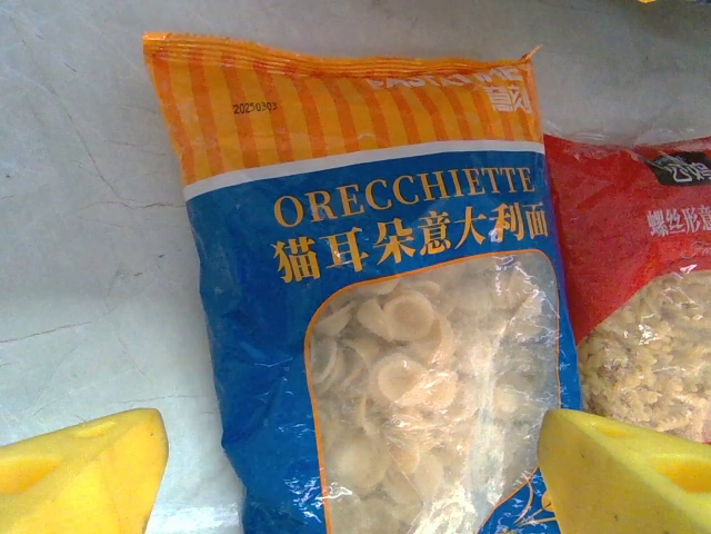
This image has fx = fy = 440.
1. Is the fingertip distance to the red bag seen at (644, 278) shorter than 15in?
Yes
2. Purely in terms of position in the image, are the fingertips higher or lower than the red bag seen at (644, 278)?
Lower
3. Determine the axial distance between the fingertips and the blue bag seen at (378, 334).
74mm
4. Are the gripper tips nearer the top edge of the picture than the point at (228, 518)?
Yes
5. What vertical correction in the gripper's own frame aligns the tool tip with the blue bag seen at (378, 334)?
Down: 25mm
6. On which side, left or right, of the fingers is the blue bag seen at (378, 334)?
Right
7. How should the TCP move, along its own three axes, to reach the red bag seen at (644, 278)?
Right: 149mm / down: 28mm / forward: 125mm
